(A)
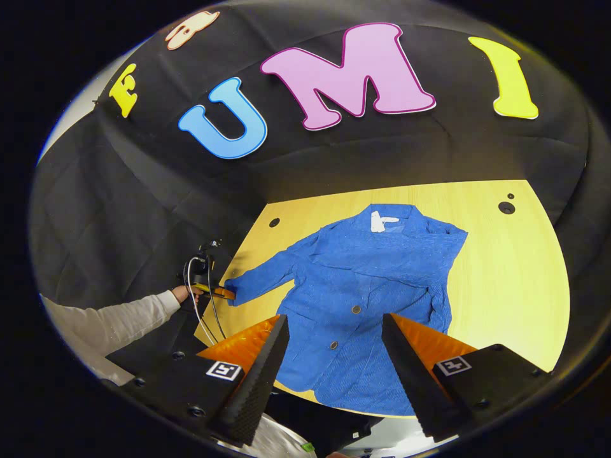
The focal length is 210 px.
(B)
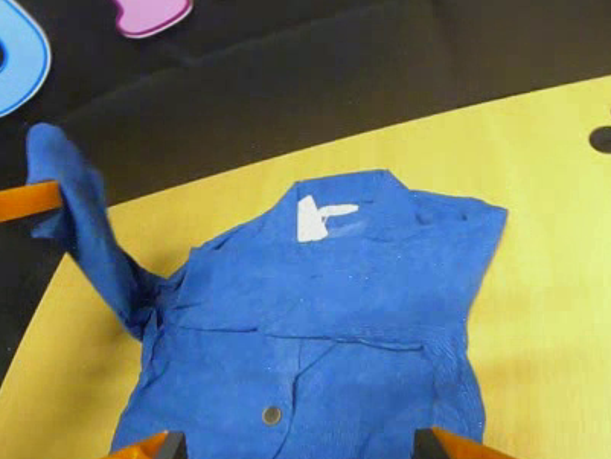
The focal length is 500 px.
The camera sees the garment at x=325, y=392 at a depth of 45 centimeters.
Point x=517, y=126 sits 60 centimeters from the camera.
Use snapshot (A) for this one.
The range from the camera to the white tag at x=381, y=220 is 57 centimeters.
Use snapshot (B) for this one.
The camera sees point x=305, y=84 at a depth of 65 centimeters.
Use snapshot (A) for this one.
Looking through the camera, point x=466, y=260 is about 35 centimeters away.
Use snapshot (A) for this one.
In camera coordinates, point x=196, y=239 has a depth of 103 centimeters.
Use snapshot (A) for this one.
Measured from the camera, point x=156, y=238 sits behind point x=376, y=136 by 44 centimeters.
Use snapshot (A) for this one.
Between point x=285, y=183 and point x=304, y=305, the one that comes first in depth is point x=304, y=305.
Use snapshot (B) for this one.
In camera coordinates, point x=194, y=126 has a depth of 73 centimeters.
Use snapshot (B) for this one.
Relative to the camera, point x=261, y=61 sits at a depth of 61 centimeters.
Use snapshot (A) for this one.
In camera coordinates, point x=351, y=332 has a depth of 37 centimeters.
